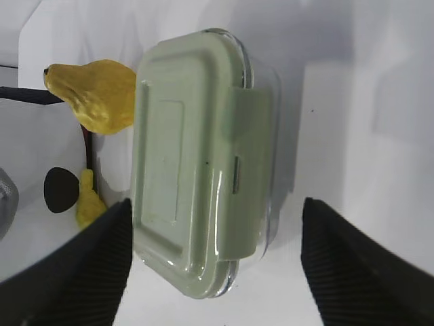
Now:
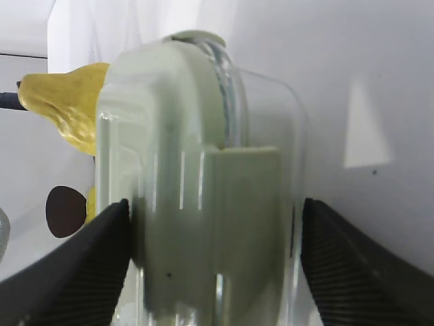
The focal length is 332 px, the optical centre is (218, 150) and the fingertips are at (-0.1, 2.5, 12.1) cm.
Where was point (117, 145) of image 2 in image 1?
[156, 102]
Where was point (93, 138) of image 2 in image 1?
[104, 116]
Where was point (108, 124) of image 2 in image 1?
[148, 89]
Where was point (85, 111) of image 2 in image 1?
[99, 95]
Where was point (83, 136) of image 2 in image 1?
[95, 115]
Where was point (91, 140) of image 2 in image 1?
[102, 118]
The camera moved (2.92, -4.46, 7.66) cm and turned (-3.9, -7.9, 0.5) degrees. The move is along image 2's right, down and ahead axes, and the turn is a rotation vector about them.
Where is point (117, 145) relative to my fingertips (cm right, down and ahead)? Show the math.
In image 1: (156, 102)
Lens distortion: small
Without the rotation = (156, 102) rotated by (3.9, 7.9, -0.5) degrees = (202, 80)
Disparity in x = 202 - 117 = 85 px
Pixels from centre = 202 - 218 = -16 px
Depth = (focal length * move right - pixels from centre * move ahead) / disparity = (332 * 2.92 - (-16) * 7.66) / 85 = (969.44 - (-122.56)) / 85 = 1092 / 85 = 12.8 cm
Right of the camera = (x - centre x) * depth / focal length = (117 - 218) * 12.8 / 332 = -3.9 cm
Down from the camera = (y - centre y) * depth / focal length = (145 - 150) * 12.8 / 332 = -0.2 cm
From the fingertips = (right, down, depth) - fingertips = (-3.9, -0.2, 12.8) - (-0.1, 2.5, 12.1) = (-3.8, -2.7, 0.7) cm
Is that point where the fingertips would close? no
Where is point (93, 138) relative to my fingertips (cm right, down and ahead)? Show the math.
In image 1: (104, 116)
Lens distortion: small
Without the rotation = (104, 116) rotated by (3.9, 7.9, -0.5) degrees = (152, 95)
Disparity in x = 152 - 93 = 59 px
Pixels from centre = 152 - 218 = -66 px
Depth = (focal length * move right - pixels from centre * move ahead) / disparity = (332 * 2.92 - (-66) * 7.66) / 59 = (969.44 - (-505.56)) / 59 = 1475 / 59 = 25.0 cm
Right of the camera = (x - centre x) * depth / focal length = (93 - 218) * 25.0 / 332 = -9.4 cm
Down from the camera = (y - centre y) * depth / focal length = (138 - 150) * 25.0 / 332 = -0.9 cm
From the fingertips = (right, down, depth) - fingertips = (-9.4, -0.9, 25.0) - (-0.1, 2.5, 12.1) = (-9.3, -3.4, 12.9) cm
Is that point where the fingertips would close? no
